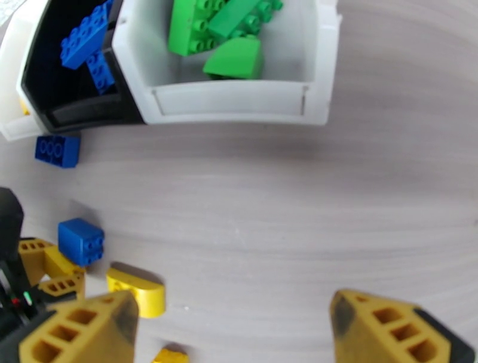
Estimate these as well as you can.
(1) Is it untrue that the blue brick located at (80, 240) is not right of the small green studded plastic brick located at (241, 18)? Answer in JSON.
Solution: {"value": "no"}
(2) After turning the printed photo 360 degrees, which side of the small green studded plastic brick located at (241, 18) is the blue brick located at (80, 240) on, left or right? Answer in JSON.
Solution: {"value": "left"}
